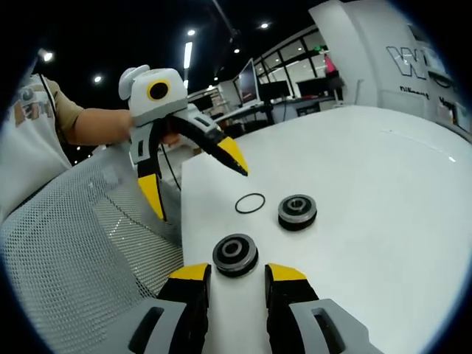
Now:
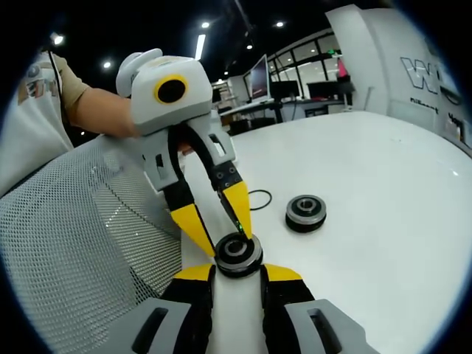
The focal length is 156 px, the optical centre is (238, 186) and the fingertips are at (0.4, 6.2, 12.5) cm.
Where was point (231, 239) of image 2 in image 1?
[228, 241]
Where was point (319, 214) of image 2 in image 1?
[310, 212]
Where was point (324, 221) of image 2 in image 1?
[315, 218]
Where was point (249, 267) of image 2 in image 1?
[246, 266]
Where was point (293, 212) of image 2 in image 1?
[285, 212]
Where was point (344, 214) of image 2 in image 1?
[335, 210]
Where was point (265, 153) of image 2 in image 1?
[257, 157]
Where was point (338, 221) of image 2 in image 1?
[330, 217]
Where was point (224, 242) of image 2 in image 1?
[221, 244]
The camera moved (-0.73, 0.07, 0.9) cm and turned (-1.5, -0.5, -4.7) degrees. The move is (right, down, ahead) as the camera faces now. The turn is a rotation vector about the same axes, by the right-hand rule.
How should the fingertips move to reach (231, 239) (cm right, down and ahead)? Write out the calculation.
Same point in image 1: (228, 241)
Lens distortion: small
Without the rotation = (228, 241) rotated by (1.5, 0.5, 4.7) degrees = (225, 235)
Parallax in x = 225 − 231 = -6 px, too small to triangulate
Depth by eye ≈ 13.3 cm
Right of the camera = (x − centre x) × depth ÷ focal length = (231 − 238) × 13.3 ÷ 156 = -0.6 cm
Down from the camera = (y − centre y) × depth ÷ focal length = (239 − 186) × 13.3 ÷ 156 = 4.5 cm
Offset = (right, down, depth) − fingertips = (-0.6, 4.5, 13.3) − (0.4, 6.2, 12.5) = (-1.0, -1.7, 0.8) cm
Is that point where the fingertips would close? maybe
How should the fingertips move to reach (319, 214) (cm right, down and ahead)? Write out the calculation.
Same point in image 1: (310, 212)
Lens distortion: too large to triangulate
Depth by eye ≈ 13.1 cm
Right of the camera ≈ 7.7 cm
Down from the camera ≈ 2.6 cm
Offset = (right, down, depth) − fingertips = (7.7, 2.6, 13.1) − (0.4, 6.2, 12.5) = (7.3, -3.6, 0.6) cm
Is that point where the fingertips would close? no
